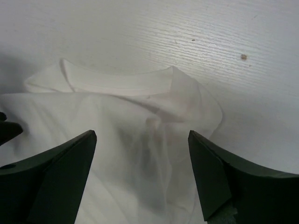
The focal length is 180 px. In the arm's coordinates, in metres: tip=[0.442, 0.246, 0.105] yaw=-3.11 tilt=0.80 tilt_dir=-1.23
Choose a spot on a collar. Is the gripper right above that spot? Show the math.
Collar: at (117, 84)
Going straight down, the gripper lands at: (164, 119)
Gap right in the image ≈ -0.063 m
Gap up in the image ≈ 0.044 m
Image right, in the arm's axes = (cos(yaw), sin(yaw)) = (cos(-3.11), sin(-3.11)) = (-1.000, -0.032)
Image up, in the arm's axes = (-sin(yaw), cos(yaw)) = (0.032, -1.000)
Move = gap right × image right + gap up × image up = -0.063 × (-1.000, -0.032) + 0.044 × (0.032, -1.000) = (0.064, -0.042) m
New position = tip + move = (0.442, 0.246) + (0.064, -0.042) = (0.506, 0.204) m
Length of the move = √(0.064² + (-0.042)²) = 0.077 m
Lined up (within 0.02 m)? 0.077 ≥ 0.02, so no
